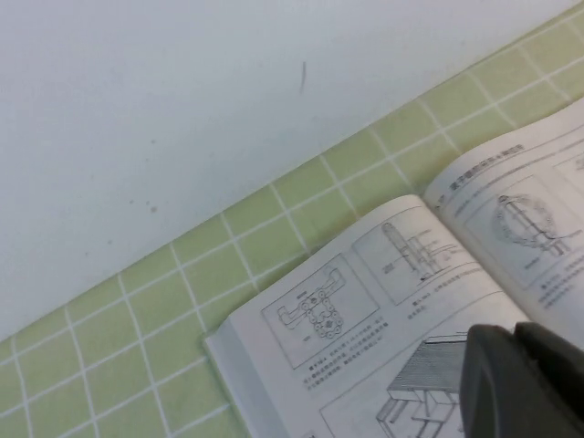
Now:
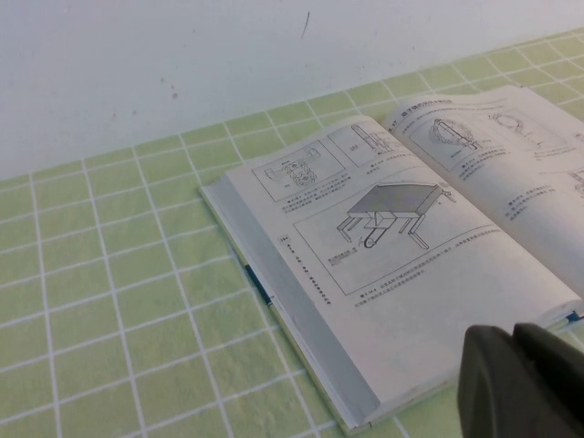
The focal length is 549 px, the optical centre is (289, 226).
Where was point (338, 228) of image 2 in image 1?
[378, 418]
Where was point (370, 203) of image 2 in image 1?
[418, 375]
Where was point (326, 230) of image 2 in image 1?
[362, 421]
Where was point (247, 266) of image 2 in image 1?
out of view
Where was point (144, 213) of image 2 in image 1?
[142, 392]
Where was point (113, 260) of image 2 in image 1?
out of view
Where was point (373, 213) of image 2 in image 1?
[423, 394]
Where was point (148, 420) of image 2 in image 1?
out of view
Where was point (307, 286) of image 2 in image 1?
out of view
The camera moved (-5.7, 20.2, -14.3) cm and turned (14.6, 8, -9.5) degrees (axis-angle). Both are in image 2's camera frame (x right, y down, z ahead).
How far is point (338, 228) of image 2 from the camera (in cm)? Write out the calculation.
In image 1: (378, 418)
Lens distortion: small
Without the rotation = (378, 418) rotated by (-14.6, -8, 9.5) degrees = (258, 599)
Disparity in y = 599 - 228 = 371 px
Pixels from centre = 599 - 226 = 373 px
Depth = (focal length · move down - pixels from centre · move ahead) / disparity = (549 · 20.2 - 373 · (-14.3)) / 371 = (11089.8 - (-5333.9)) / 371 = 16423.7 / 371 = 44.3 cm
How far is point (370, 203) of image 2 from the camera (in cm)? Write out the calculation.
In image 1: (418, 375)
Lens distortion: small
Without the rotation = (418, 375) rotated by (-14.6, -8, 9.5) degrees = (308, 550)
Disparity in y = 550 - 203 = 347 px
Pixels from centre = 550 - 226 = 324 px
Depth = (focal length · move down - pixels from centre · move ahead) / disparity = (549 · 20.2 - 324 · (-14.3)) / 347 = (11089.8 - (-4633.2)) / 347 = 15723 / 347 = 45.3 cm
